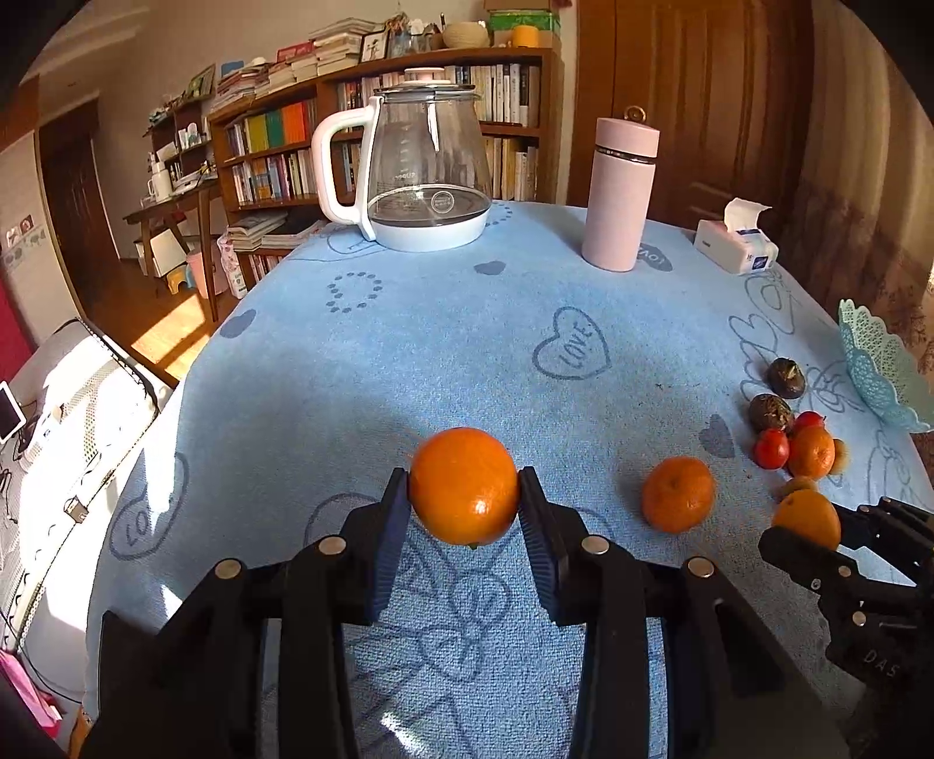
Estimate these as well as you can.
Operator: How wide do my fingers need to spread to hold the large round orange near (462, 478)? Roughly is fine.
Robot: 3 cm
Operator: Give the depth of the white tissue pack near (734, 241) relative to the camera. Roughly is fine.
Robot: 36 cm
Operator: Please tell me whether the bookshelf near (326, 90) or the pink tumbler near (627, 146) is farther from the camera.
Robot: The bookshelf
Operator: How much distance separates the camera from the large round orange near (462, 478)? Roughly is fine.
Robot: 10 cm
